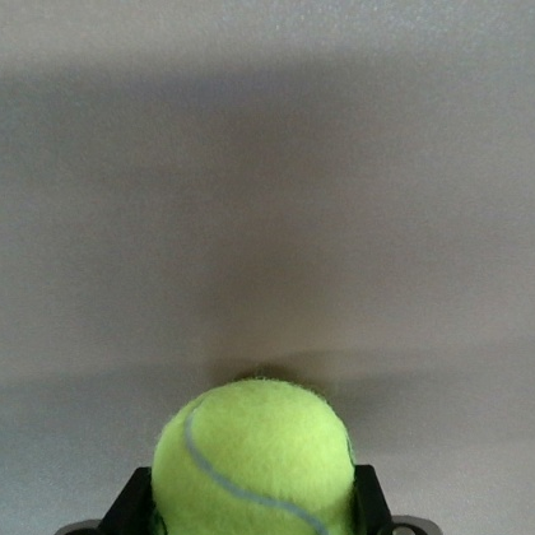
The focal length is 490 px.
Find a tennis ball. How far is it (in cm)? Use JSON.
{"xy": [254, 465], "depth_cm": 12.9}
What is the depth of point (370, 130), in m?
0.13
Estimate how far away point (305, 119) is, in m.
0.13
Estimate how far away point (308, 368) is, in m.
0.16
